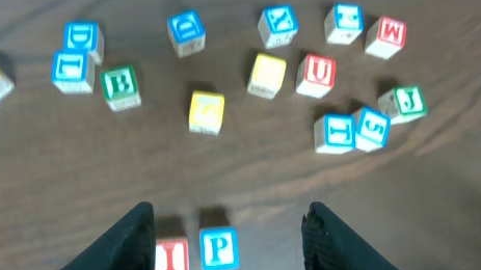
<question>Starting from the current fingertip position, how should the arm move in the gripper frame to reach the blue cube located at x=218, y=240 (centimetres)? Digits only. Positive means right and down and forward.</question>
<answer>-0.6, 15.3, 12.9</answer>
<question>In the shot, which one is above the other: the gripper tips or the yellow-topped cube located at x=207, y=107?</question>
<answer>the yellow-topped cube located at x=207, y=107</answer>
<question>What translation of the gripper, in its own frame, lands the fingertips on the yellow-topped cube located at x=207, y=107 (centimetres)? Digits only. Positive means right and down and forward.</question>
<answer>-1.8, 7.0, 20.7</answer>
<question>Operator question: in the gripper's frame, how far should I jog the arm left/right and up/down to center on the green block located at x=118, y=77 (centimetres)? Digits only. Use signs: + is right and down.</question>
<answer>-9.9, 4.5</answer>
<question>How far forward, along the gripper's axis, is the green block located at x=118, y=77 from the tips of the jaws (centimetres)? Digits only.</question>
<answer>21.9</answer>
